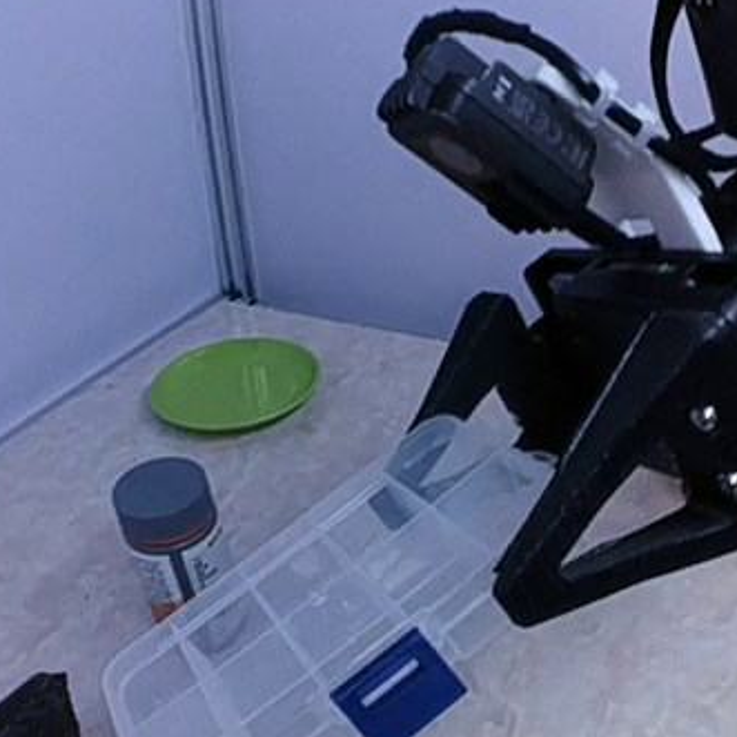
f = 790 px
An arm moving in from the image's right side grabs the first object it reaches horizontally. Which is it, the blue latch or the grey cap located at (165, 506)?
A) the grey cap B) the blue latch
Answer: B
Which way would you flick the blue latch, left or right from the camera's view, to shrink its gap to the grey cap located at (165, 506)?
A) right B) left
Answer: B
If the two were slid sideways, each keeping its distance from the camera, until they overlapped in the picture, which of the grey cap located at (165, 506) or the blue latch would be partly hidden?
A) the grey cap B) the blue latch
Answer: A
